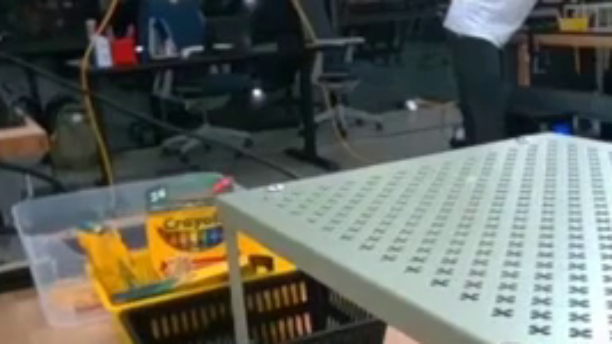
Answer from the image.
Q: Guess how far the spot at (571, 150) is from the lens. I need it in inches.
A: 17.1 inches.
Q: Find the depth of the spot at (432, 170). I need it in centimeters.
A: 41.0 centimeters.
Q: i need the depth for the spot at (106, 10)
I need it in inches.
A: 171.3 inches.
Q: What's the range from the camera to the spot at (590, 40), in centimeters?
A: 320.7 centimeters.
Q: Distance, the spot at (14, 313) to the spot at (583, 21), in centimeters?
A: 330.5 centimeters.
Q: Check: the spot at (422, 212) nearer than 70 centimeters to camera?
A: Yes.
